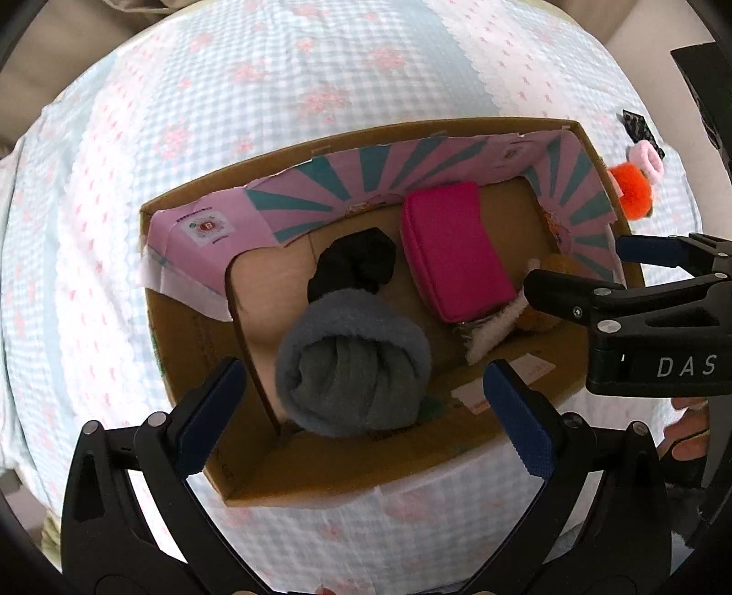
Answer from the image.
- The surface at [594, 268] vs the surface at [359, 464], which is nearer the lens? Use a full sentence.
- In this photo, of the surface at [594, 268] and the surface at [359, 464], the one closer to the camera is the surface at [359, 464].
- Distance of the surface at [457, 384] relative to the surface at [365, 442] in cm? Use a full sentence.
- The direct distance between the surface at [365, 442] and the surface at [457, 384] works out to 7.6 cm.
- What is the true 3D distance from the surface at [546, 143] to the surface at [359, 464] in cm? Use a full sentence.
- The estimated distance from the surface at [359, 464] to the surface at [546, 143] is 26.2 cm.
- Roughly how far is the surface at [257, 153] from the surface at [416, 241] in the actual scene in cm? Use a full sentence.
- The distance separating the surface at [257, 153] and the surface at [416, 241] is roughly 17.1 cm.
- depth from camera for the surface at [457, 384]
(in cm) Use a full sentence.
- Seen from the camera, the surface at [457, 384] lies at a depth of 18.2 cm.
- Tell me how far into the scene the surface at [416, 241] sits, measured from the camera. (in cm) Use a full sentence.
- The image puts the surface at [416, 241] at a depth of 19.5 cm.
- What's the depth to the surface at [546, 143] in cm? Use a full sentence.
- Along the camera's viewing axis, the surface at [546, 143] is 17.3 cm out.
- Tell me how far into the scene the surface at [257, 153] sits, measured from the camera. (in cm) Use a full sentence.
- In camera coordinates, the surface at [257, 153] has a depth of 23.2 cm.
